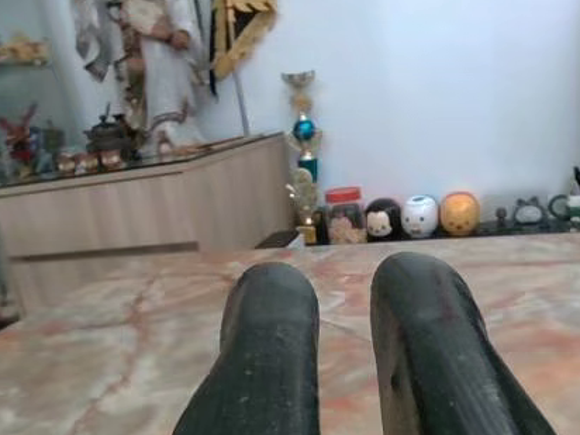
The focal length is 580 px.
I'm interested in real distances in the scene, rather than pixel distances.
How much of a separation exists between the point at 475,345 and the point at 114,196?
1.25 m

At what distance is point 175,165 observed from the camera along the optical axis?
1191 mm

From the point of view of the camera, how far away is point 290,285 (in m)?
0.10

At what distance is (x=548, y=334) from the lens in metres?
0.56

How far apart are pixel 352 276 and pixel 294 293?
73.8 cm

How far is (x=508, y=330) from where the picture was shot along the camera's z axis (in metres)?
0.58

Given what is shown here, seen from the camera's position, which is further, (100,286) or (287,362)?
(100,286)

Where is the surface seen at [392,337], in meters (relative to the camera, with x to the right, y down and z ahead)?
(0.015, 0.018, 0.083)

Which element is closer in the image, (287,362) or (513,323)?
(287,362)

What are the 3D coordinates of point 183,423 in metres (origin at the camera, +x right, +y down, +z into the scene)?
(-0.013, 0.025, 0.067)

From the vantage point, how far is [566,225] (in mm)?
1399

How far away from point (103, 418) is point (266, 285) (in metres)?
0.49

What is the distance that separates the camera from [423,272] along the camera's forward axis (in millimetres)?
97

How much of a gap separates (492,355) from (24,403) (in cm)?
61.6

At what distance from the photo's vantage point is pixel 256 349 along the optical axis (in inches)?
2.93

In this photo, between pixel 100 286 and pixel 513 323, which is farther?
pixel 100 286

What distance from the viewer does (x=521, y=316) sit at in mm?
605

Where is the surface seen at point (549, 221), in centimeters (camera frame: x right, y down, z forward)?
(66.7, 1.2, 144.6)

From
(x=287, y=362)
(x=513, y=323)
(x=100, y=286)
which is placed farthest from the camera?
(x=100, y=286)

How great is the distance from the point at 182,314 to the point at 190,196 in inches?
18.61

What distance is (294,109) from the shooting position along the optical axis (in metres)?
1.67

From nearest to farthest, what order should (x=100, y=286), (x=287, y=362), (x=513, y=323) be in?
1. (x=287, y=362)
2. (x=513, y=323)
3. (x=100, y=286)

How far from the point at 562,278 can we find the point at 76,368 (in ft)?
1.96
